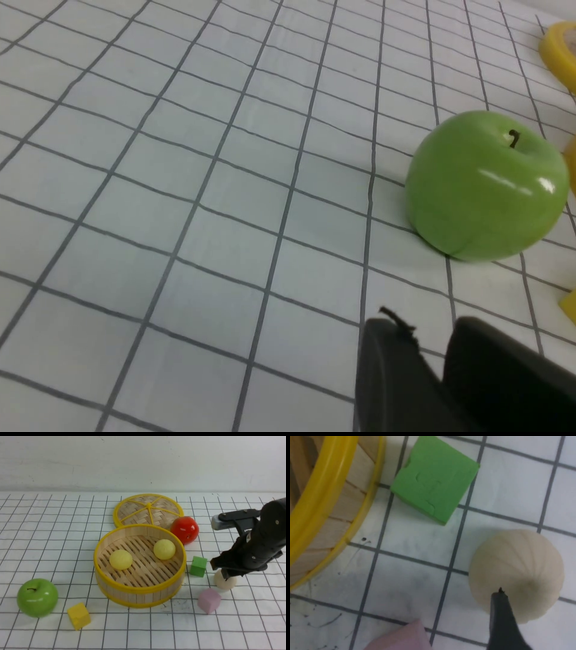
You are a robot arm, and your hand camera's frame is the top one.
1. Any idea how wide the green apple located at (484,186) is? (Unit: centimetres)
7.8 cm
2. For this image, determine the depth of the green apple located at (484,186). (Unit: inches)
10.7 in
